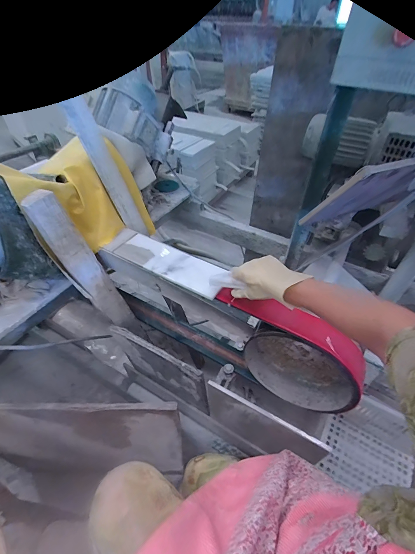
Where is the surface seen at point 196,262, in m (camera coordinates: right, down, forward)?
(-0.028, -0.039, 0.725)

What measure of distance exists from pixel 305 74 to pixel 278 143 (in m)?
0.266

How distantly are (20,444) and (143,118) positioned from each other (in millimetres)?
994

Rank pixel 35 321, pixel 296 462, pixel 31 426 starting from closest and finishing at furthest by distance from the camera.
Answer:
1. pixel 296 462
2. pixel 31 426
3. pixel 35 321

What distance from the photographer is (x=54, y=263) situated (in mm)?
671

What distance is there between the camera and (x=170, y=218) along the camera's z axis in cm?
148.9

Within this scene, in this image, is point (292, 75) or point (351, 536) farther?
point (292, 75)

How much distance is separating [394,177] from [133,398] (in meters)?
1.078

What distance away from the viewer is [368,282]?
1.047m

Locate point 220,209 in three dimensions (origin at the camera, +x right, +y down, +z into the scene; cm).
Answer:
(11.7, -60.7, 251.3)

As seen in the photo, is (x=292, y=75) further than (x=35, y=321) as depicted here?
No

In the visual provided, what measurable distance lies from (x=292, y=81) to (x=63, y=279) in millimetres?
1004

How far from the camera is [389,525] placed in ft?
0.684

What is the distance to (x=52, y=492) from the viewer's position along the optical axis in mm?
1056

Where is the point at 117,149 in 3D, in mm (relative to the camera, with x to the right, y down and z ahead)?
(-247, -348, 768)

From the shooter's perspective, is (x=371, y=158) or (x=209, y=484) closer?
(x=209, y=484)

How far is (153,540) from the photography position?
0.329 metres

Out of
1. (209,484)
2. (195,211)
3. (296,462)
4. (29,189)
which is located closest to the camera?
(209,484)

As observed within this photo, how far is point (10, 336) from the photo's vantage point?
751mm

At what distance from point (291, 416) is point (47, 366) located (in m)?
1.055

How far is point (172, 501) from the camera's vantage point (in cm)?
35.5

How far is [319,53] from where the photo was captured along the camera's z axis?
0.905 meters

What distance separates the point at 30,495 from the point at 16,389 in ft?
1.337
